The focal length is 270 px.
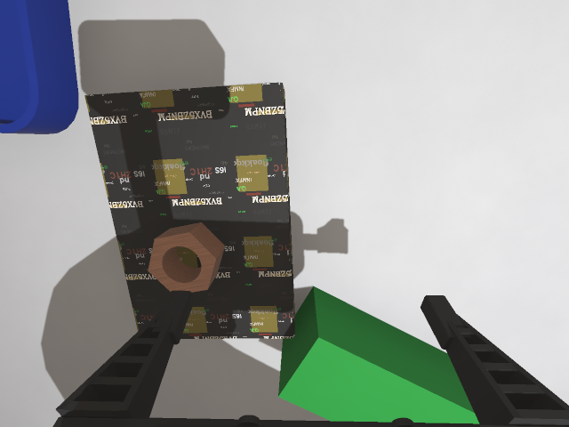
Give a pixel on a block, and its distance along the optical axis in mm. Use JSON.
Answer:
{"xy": [366, 368], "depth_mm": 163}

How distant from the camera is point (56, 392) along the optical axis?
0.850ft

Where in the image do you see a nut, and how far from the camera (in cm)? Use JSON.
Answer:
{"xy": [179, 270], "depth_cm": 17.6}

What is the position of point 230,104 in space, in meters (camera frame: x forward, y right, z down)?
(0.157, -0.032, -0.064)

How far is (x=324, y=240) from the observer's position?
205 mm

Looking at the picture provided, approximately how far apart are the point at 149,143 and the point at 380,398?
21.5cm

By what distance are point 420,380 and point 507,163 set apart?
15.6 cm

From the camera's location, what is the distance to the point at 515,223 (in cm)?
19.4

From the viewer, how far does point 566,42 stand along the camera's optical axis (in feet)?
0.536

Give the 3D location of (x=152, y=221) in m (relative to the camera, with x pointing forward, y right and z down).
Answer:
(0.178, -0.088, 0.005)

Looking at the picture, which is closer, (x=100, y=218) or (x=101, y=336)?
(x=100, y=218)

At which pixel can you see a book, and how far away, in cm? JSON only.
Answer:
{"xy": [211, 184], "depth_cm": 17.0}

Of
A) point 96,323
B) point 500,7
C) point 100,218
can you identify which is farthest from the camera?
point 96,323

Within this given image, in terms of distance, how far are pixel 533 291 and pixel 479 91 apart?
0.519 feet

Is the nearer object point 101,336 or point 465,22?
point 465,22

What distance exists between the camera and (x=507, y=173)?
0.185m

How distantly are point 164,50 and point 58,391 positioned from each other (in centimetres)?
32.4

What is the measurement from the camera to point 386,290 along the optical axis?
0.699 ft

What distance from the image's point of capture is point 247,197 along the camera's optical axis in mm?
171

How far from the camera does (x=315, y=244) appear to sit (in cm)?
20.6
